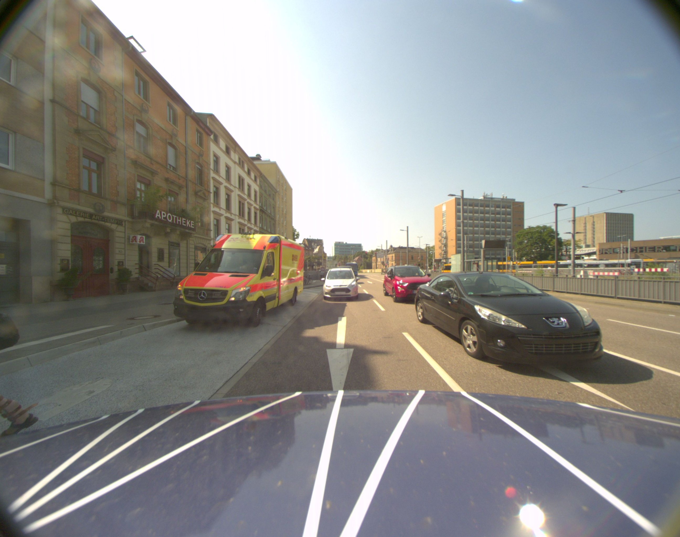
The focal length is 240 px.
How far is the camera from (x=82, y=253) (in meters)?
12.4

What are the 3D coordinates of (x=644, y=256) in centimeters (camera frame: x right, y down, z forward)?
(6952, -346, 5467)

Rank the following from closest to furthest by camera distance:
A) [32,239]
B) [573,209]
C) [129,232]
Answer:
[32,239]
[129,232]
[573,209]

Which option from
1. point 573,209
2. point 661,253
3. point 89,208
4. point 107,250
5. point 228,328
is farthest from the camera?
point 661,253

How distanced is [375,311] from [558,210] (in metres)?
11.6

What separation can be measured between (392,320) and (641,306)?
942 centimetres

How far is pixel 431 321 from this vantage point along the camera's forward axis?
554cm

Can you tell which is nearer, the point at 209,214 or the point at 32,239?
the point at 32,239

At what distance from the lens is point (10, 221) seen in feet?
31.9

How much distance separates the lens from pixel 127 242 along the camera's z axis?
1463 cm

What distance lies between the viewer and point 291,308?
32.3 ft

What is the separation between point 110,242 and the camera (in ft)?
44.8

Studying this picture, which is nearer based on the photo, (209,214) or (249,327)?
(249,327)

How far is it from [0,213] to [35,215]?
108 cm

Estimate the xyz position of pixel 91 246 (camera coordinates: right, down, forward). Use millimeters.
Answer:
(-13342, -1339, 12767)

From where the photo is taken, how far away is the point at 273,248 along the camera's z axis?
7.44 metres

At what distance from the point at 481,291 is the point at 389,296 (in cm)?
624

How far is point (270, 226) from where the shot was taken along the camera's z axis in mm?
44038

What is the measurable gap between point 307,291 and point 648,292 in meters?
16.2

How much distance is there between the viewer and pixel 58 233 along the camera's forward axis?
36.2 ft

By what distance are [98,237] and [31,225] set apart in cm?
345

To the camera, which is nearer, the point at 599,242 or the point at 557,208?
the point at 557,208

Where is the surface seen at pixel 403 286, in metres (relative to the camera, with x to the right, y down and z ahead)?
(2.57, 0.62, 9.91)
